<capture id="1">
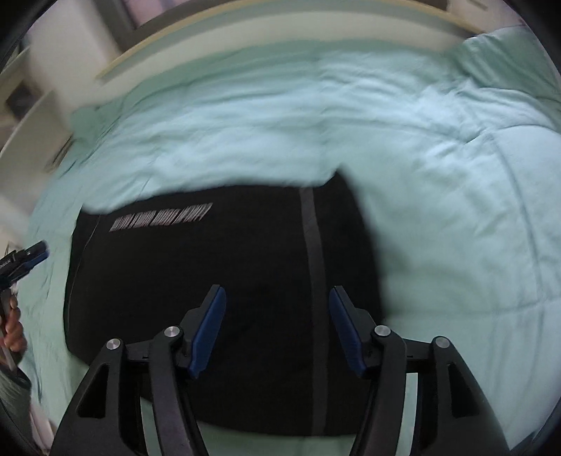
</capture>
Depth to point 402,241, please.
The camera is separated from point 402,241 by 10.1in.
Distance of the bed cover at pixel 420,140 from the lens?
The camera sees the bed cover at pixel 420,140 at a depth of 12.1in.
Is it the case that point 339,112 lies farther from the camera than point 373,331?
Yes.
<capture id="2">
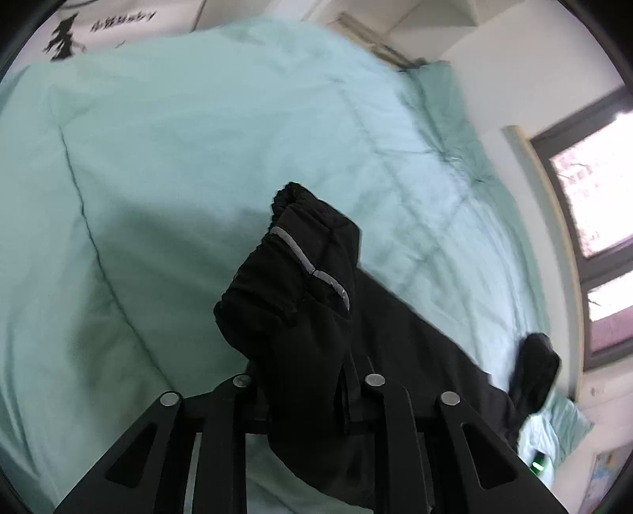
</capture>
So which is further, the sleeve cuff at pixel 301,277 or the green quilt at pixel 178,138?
From the camera's viewpoint, the farther of the sleeve cuff at pixel 301,277 and the green quilt at pixel 178,138 is the green quilt.
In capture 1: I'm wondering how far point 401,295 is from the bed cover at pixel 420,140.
Going straight from the bed cover at pixel 420,140 to point 401,295 covers 10.9in.
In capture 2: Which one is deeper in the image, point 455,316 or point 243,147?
Of point 243,147 and point 455,316, the one with the larger depth is point 455,316.
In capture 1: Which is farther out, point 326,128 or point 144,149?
Of point 326,128 and point 144,149, the one with the larger depth is point 144,149.
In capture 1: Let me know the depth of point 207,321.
Point 207,321 appears at a camera distance of 3.2in.
